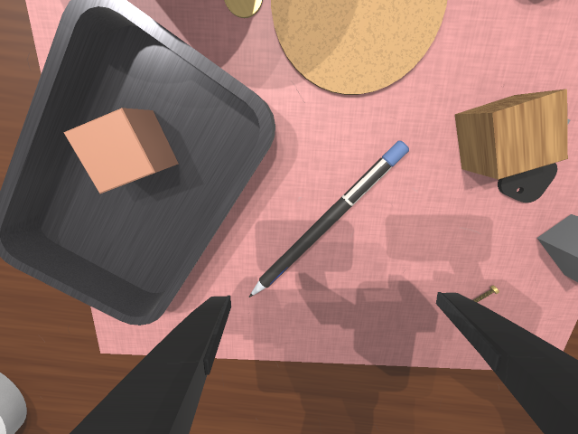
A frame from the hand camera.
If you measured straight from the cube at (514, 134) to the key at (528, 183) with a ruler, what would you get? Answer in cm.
They're about 5.5 centimeters apart.
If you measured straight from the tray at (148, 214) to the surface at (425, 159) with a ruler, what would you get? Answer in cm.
They're about 17.0 centimeters apart.
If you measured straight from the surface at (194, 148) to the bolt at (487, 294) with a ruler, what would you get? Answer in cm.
They're about 21.0 centimeters apart.
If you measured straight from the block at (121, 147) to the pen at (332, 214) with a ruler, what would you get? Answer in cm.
They're about 11.4 centimeters apart.
